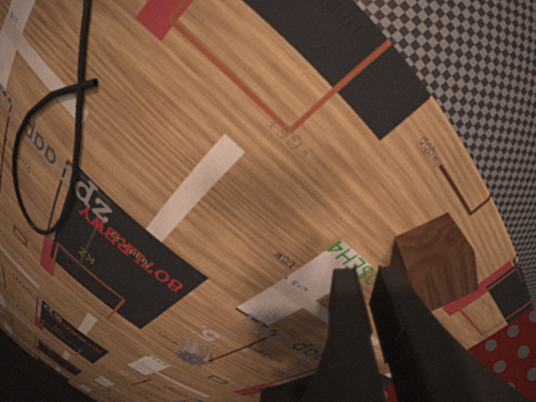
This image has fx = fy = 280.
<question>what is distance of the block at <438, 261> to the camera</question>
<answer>111 mm</answer>
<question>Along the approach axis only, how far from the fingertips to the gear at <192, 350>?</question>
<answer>60 mm</answer>
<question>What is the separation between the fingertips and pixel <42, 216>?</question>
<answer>229 mm</answer>
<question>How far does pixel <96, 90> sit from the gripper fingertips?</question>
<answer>148 mm</answer>
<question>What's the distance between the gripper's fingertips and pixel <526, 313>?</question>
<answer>368 mm</answer>
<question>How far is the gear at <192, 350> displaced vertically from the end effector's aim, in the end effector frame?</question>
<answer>Down 146 mm</answer>
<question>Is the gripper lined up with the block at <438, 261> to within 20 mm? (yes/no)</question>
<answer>No</answer>
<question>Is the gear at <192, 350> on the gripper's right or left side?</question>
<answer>Left</answer>
